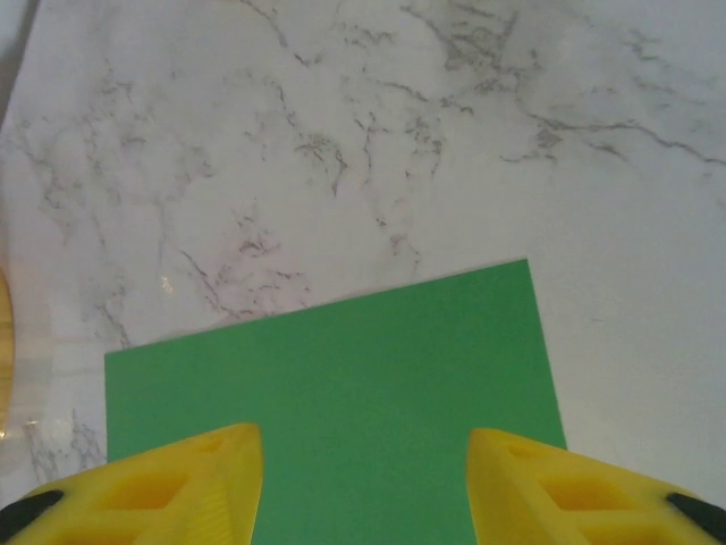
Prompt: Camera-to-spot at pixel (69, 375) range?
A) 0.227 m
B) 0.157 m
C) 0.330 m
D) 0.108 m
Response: A

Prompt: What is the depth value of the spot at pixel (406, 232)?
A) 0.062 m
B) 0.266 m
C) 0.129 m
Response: C

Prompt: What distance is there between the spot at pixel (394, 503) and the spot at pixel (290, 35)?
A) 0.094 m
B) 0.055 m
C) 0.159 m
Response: C

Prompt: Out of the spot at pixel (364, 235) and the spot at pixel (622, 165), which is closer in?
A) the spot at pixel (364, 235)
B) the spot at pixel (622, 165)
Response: B

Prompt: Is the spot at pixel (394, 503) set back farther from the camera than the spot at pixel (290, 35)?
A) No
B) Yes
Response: A

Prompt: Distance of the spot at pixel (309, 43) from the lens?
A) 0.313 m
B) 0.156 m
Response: B

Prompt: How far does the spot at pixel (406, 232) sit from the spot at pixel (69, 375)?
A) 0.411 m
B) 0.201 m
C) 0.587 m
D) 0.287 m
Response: B

